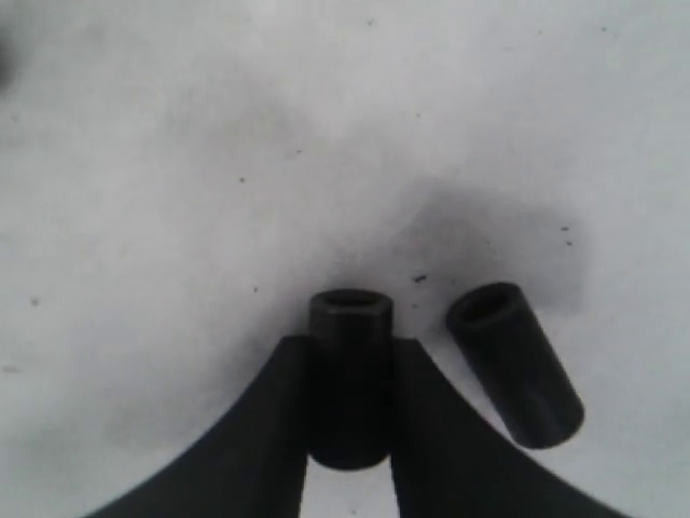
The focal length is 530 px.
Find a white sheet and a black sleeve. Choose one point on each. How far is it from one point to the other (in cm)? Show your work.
White sheet: at (163, 162), depth ≈ 10.4 cm
Black sleeve: at (350, 322), depth ≈ 10.0 cm
Offset in the image plane ≈ 4.7 cm
Depth offset = 10.4 − 10.0 = 0.4 cm
Straight-line distance = √(offset in the image plane² + depth offset²) = √(4.7² + 0.4²) = 4.7 cm
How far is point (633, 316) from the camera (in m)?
0.13
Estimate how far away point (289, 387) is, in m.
0.09
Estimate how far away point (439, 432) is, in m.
0.08
